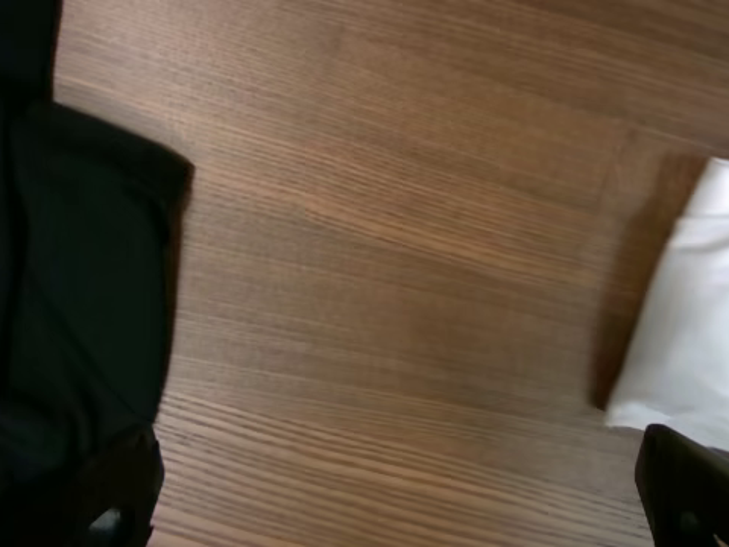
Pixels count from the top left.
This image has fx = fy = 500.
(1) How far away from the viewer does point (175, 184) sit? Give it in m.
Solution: 0.261 m
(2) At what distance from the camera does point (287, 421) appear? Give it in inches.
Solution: 11.9 in
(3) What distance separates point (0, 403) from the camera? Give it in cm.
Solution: 29.1 cm
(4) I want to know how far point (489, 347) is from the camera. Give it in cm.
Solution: 28.9 cm
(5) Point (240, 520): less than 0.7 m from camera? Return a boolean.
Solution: true
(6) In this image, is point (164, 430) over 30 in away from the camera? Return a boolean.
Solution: false
